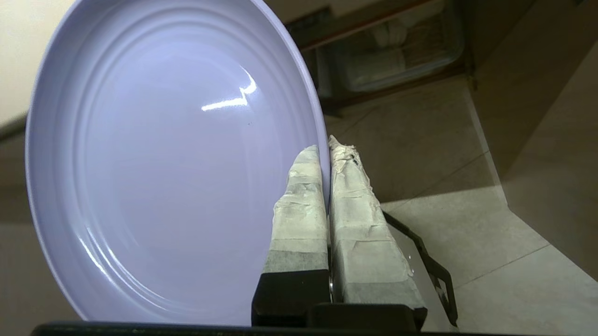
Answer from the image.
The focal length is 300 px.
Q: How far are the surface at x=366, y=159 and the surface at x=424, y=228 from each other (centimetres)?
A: 31.5
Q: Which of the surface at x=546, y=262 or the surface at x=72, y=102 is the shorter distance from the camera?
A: surface at x=72, y=102
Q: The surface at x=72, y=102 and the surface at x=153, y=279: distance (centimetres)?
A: 11.5
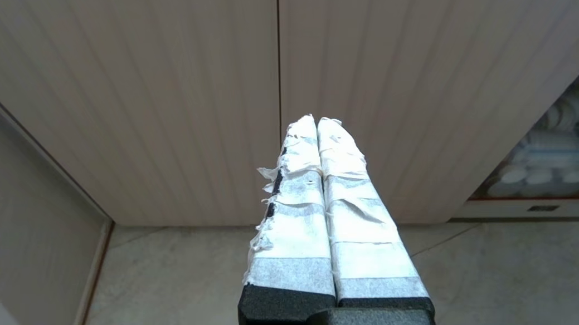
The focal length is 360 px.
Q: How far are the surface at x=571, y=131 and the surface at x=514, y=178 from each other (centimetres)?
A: 15.2
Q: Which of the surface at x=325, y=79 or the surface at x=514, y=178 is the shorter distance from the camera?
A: surface at x=325, y=79
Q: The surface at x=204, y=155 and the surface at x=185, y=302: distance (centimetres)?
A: 42.4
